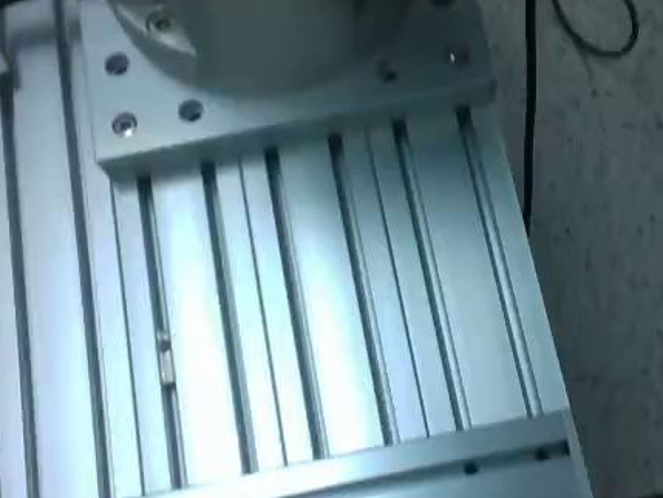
Operator: How much distance separates the camera from the spot at (523, 447)? [centimetres]
Robot: Approx. 37.6 cm
Operator: Compute the norm of the vector from the ribbed metal plate near (282, 365) to the spot at (448, 461). [centimetres]
Robot: Approx. 8.2 cm
Operator: Is the ribbed metal plate near (282, 365) less than 20 cm from the camera?
Robot: No
Operator: Find the distance between the spot at (447, 226) and the camera. [centimetres]
Robot: Approx. 41.4 cm
Operator: Which has the lower depth value, the spot at (374, 130) or the spot at (448, 461)?
Robot: The spot at (448, 461)
Operator: The spot at (537, 225) or the spot at (17, 177): which one is farther away from the camera?
Robot: The spot at (537, 225)
Operator: depth of the spot at (204, 73)
[centimetres]
Robot: Approx. 42.3 cm
